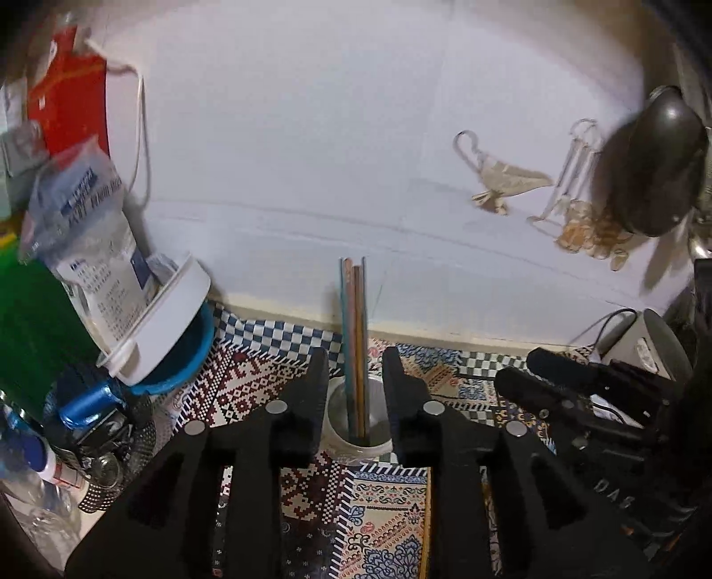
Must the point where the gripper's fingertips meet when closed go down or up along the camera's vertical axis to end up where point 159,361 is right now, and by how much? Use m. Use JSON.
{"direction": "down", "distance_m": 0.040}

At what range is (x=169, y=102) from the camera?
205mm

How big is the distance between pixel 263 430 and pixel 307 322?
341mm

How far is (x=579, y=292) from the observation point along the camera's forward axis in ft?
1.125

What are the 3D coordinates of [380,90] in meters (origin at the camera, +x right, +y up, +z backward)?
(0.023, 0.185, -0.209)

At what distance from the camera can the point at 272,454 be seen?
0.202 ft

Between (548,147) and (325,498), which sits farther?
(325,498)

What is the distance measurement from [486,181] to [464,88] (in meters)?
0.104

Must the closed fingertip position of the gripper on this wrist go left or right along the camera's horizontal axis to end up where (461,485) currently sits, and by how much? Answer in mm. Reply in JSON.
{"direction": "right", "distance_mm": 25}

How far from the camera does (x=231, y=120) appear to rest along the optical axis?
23.0cm

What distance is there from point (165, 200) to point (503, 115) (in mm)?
423

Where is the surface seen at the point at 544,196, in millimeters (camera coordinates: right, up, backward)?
(224, 108, -256)

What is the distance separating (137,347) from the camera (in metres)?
0.195

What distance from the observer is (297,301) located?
39.7 centimetres

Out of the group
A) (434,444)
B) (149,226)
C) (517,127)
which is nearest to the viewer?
(434,444)

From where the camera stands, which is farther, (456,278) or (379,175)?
(456,278)

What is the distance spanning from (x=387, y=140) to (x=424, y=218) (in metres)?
0.098

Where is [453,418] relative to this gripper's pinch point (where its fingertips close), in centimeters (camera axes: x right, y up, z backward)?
(3.0, -0.6, 5.7)

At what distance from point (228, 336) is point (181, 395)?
0.397 feet

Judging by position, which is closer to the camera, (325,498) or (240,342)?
(325,498)

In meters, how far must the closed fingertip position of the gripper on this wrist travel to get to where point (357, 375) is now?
0.151

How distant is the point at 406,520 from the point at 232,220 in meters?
0.429

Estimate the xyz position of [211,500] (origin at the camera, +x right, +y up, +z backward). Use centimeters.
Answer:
(-3.9, -5.7, -4.8)

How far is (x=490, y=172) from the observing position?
25.1 cm

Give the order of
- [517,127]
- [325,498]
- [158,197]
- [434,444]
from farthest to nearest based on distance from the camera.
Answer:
[158,197], [325,498], [517,127], [434,444]

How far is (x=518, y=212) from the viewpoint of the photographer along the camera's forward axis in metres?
0.277

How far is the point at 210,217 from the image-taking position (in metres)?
0.311
